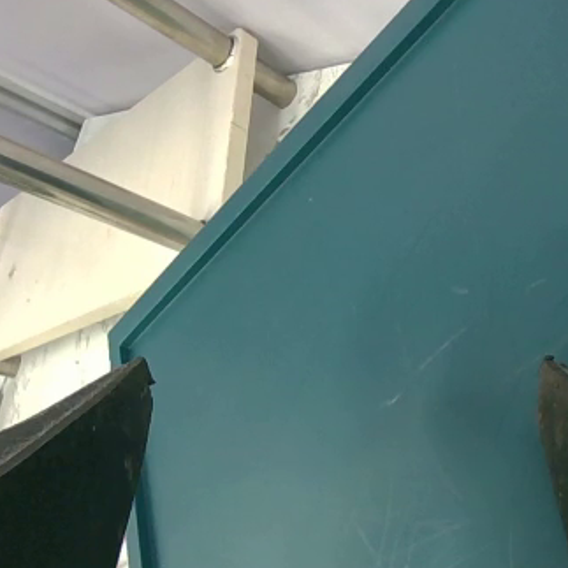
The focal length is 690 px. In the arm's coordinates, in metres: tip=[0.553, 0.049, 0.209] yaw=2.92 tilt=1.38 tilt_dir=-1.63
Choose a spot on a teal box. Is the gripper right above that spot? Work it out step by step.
Teal box: pixel (514, 190)
Spot straight below the gripper: (439, 414)
Gap right in the picture ≈ 0.029 m
Gap up in the picture ≈ 0.054 m
Picture right, in the arm's axes = (cos(yaw), sin(yaw)) = (cos(2.92), sin(2.92)) = (-0.976, 0.220)
Picture up, in the arm's axes = (-sin(yaw), cos(yaw)) = (-0.220, -0.976)
Move = gap right · picture right + gap up · picture up = 0.029 · (-0.976, 0.220) + 0.054 · (-0.220, -0.976) = (-0.040, -0.046) m
Goal = tip + move = (0.553, 0.049) + (-0.040, -0.046) = (0.513, 0.003) m
Length of the move = √((-0.040)² + (-0.046)²) = 0.061 m
Lined up (within 0.02 m)? 0.061 ≥ 0.02, so no
